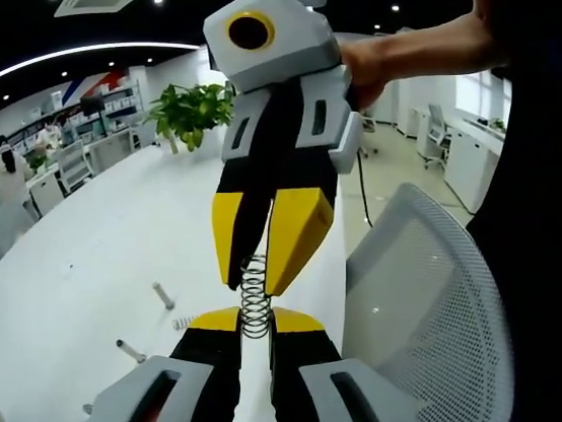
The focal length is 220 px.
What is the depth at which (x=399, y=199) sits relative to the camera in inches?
10.64

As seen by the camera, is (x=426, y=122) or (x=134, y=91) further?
(x=134, y=91)

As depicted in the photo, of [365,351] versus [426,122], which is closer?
[365,351]

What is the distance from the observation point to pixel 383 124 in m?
4.850

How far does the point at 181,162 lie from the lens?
819 millimetres

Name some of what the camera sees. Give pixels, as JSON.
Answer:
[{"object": "mesh chair", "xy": [427, 303]}]

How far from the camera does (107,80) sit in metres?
3.652

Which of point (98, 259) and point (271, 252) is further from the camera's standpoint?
point (98, 259)

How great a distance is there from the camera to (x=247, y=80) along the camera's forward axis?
0.124 metres

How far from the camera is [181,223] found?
458 millimetres

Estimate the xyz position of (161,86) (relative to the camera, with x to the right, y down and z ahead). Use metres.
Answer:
(-3.691, -4.003, 5.211)

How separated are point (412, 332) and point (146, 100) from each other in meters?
7.486

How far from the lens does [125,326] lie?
9.12 inches

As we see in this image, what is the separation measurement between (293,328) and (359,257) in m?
0.277

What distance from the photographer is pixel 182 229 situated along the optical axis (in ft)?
1.438

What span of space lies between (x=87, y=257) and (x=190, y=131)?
0.557 meters

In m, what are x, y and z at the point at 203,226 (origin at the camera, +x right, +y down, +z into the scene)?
(-0.169, 0.035, 0.446)

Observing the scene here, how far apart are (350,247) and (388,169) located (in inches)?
63.75
